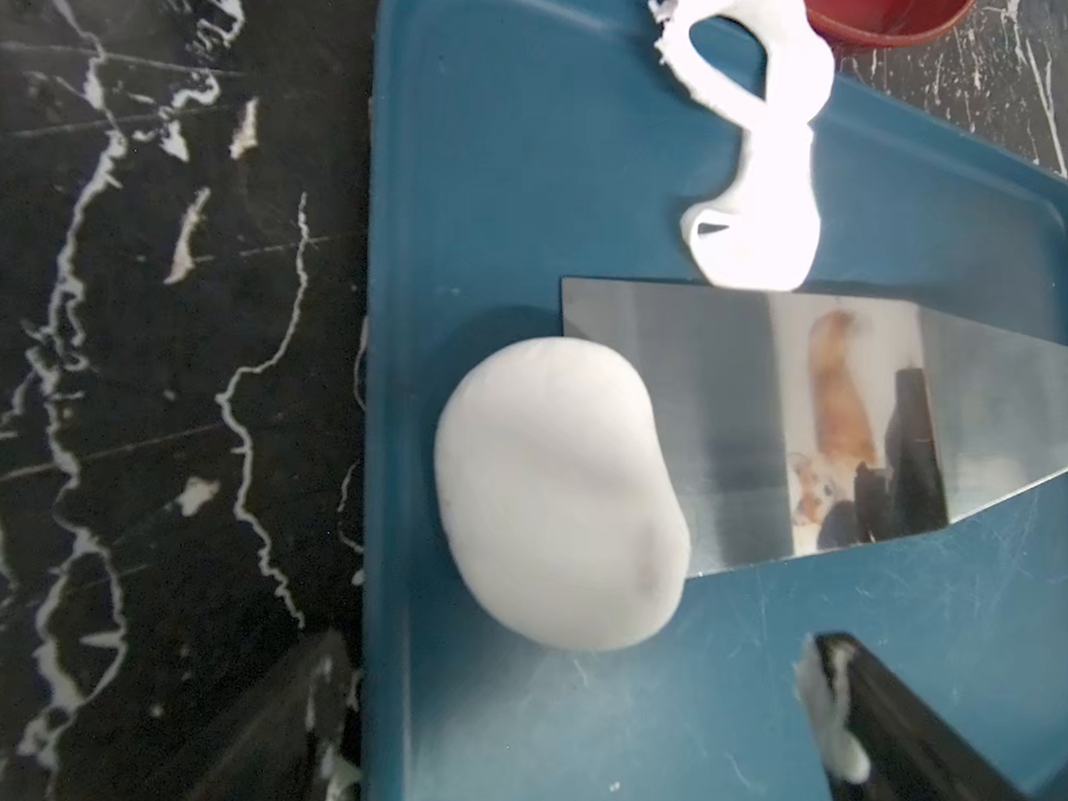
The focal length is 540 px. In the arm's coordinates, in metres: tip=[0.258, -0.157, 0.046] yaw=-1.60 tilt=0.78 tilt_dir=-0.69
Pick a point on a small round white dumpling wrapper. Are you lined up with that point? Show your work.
Small round white dumpling wrapper: pixel (564, 523)
Going straight down, the gripper lands at: (526, 622)
Gap right in the image ≈ 0.007 m
Gap up in the image ≈ 0.019 m
Image right, in the arm's axes = (cos(yaw), sin(yaw)) = (cos(-1.60), sin(-1.60)) = (-0.029, -1.000)
Image up, in the arm's axes = (-sin(yaw), cos(yaw)) = (1.000, -0.029)
Move = gap right × image right + gap up × image up = 0.007 × (-0.029, -1.000) + 0.019 × (1.000, -0.029) = (0.019, -0.008) m
Goal = tip + move = (0.258, -0.157) + (0.019, -0.008) = (0.277, -0.165) m
Length of the move = √(0.019² + (-0.008)²) = 0.021 m
Lined up (within 0.02 m)? 0.021 ≥ 0.02, so no
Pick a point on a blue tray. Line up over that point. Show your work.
Blue tray: pixel (548, 153)
Going straight down, the gripper lands at: (526, 622)
Gap right in the image ≈ 0.010 m
Gap up in the image ≈ 0.105 m
Image right, in the arm's axes = (cos(yaw), sin(yaw)) = (cos(-1.60), sin(-1.60)) = (-0.029, -1.000)
Image up, in the arm's axes = (-sin(yaw), cos(yaw)) = (1.000, -0.029)
Move = gap right × image right + gap up × image up = 0.010 × (-0.029, -1.000) + 0.105 × (1.000, -0.029) = (0.105, -0.013) m
Goal = tip + move = (0.258, -0.157) + (0.105, -0.013) = (0.363, -0.170) m
Length of the move = √(0.105² + (-0.013)²) = 0.106 m
Lined up already (within 0.02 m)? 0.106 ≥ 0.02, so no
